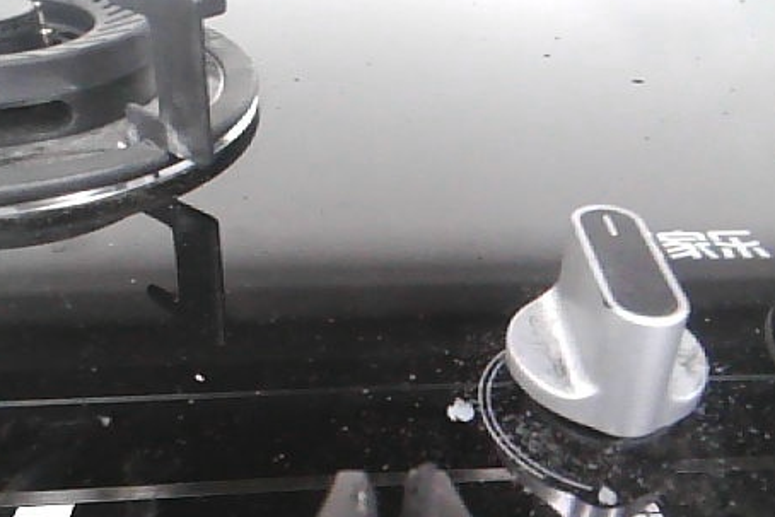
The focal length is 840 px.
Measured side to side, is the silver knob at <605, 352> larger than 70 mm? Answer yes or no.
No.
